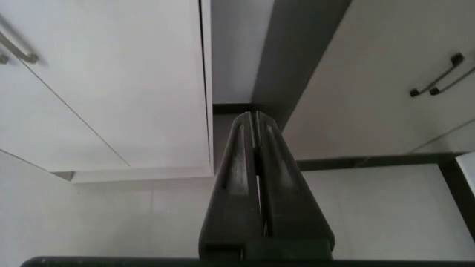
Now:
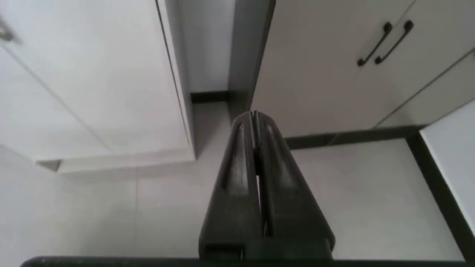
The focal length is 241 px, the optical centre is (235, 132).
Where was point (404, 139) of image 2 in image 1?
[436, 164]
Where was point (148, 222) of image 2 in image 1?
[162, 242]
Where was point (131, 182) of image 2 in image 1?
[147, 197]
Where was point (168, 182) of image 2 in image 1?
[185, 199]
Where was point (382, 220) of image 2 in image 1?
[410, 252]
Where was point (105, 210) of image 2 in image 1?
[118, 225]
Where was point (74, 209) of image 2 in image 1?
[87, 223]
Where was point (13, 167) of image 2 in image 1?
[27, 173]
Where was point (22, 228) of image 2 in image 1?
[33, 240]
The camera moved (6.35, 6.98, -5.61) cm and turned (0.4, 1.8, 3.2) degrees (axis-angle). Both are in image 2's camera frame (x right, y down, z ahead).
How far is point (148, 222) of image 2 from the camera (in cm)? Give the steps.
Match in image 1: (162, 242)
Lens distortion: small
Corrected for the turn = (162, 242) rotated by (-0.4, -1.8, -3.2) degrees = (160, 249)
Parallax in y = 249 - 222 = 27 px
Pixels from centre = 249 - 132 = 117 px
Depth = (focal length * move down - pixels from centre * move ahead) / parallax = (241 * 6.98 - 117 * (-5.61)) / 27 = (1682.18 - (-656.37)) / 27 = 2338.55 / 27 = 86.6 cm
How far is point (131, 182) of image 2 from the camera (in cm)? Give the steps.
Match in image 1: (147, 197)
Lens distortion: small
Corrected for the turn = (147, 197) rotated by (-0.4, -1.8, -3.2) degrees = (142, 205)
Parallax in y = 205 - 182 = 23 px
Pixels from centre = 205 - 132 = 73 px
Depth = (focal length * move down - pixels from centre * move ahead) / parallax = (241 * 6.98 - 73 * (-5.61)) / 23 = (1682.18 - (-409.53)) / 23 = 2091.71 / 23 = 90.9 cm
